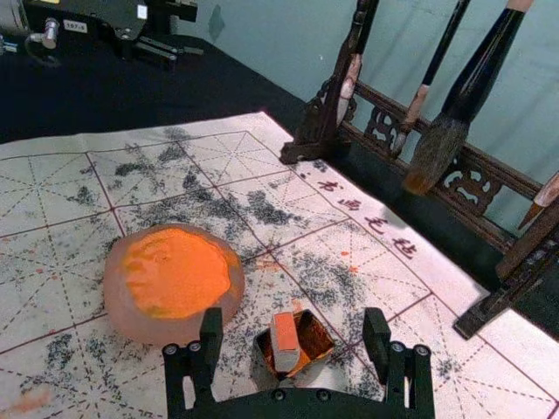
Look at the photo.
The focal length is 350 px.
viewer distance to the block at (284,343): 15.0 centimetres.
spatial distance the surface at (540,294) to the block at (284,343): 27.6 centimetres.
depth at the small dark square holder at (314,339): 19.7 centimetres.
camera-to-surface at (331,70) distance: 52.4 centimetres.
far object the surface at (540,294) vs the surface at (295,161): The surface at (295,161).
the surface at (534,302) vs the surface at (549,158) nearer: The surface at (534,302).
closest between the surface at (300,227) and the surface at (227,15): The surface at (300,227).
